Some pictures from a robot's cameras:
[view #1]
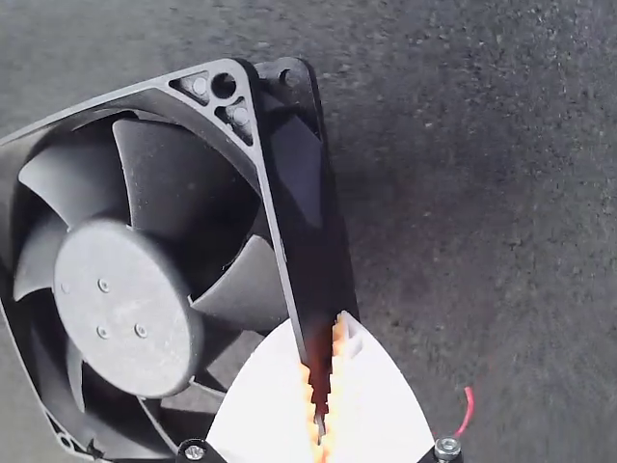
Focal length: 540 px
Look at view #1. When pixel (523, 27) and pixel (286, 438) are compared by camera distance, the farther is pixel (523, 27).
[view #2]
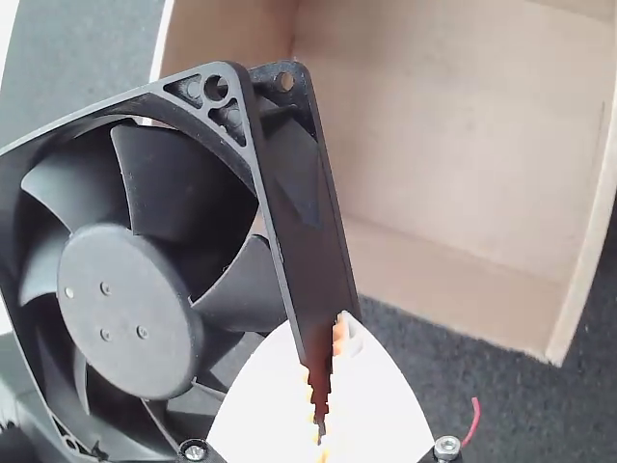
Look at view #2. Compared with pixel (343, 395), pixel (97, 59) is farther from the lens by 23.1 centimeters.
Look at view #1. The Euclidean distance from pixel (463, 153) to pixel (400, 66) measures 3.1 centimeters.
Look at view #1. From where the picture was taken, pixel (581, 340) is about 15.8 centimeters away.
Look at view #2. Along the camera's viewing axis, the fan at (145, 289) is 14.5 centimeters out.
